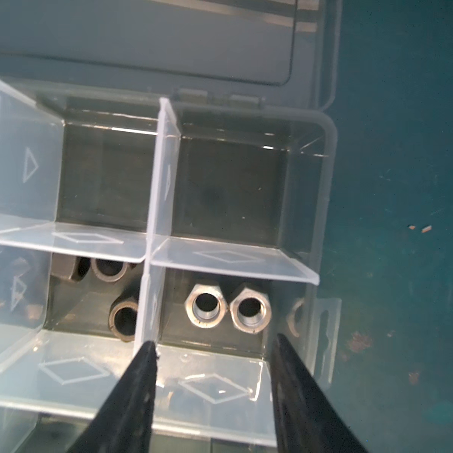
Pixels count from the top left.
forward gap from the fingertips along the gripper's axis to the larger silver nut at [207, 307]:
5.6 centimetres
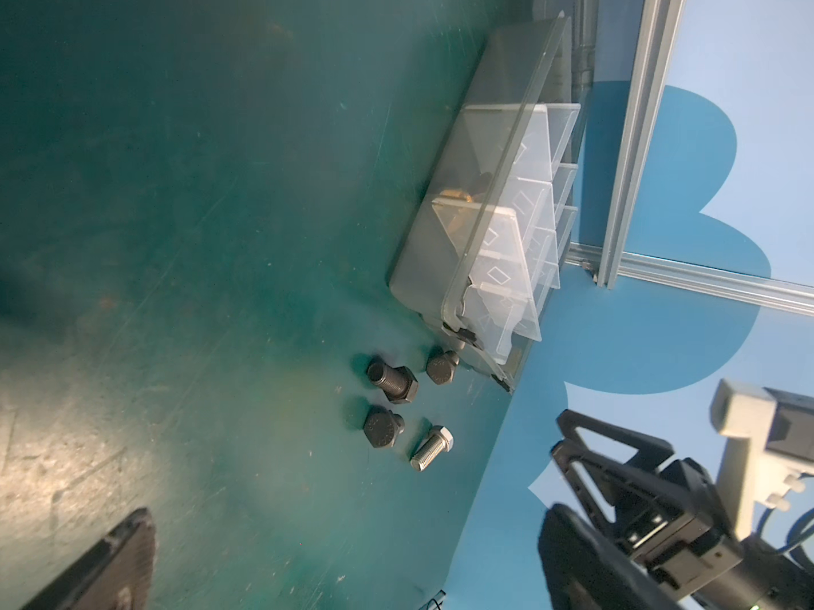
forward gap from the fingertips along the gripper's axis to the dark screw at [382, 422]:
13.8 centimetres
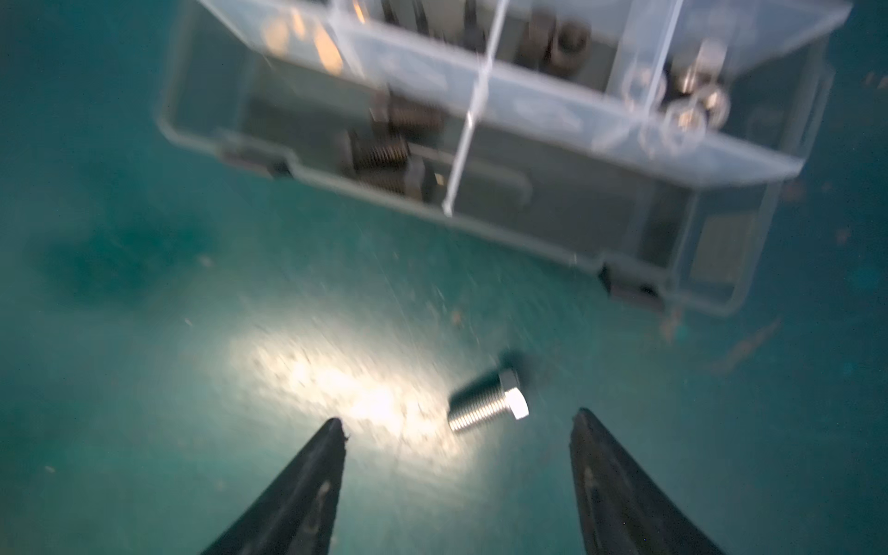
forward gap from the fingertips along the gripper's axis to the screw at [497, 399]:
7.3 centimetres
